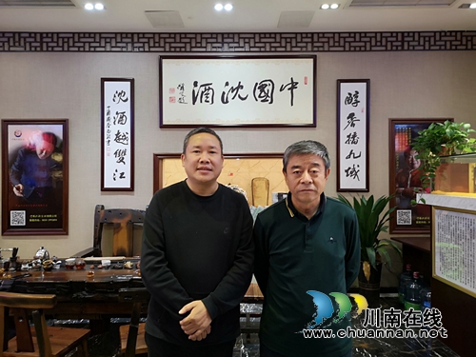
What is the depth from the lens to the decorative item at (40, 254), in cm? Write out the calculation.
Edges: (33, 257), (49, 257)
True size across the line of sight ≈ 14.8 cm
Size in the image = 49 − 33 = 16 px
Focal length ≈ 370 px
Distance from the camera = focal length × true size ÷ size in the image = 370 × 14.8 ÷ 16 = 342.2 cm
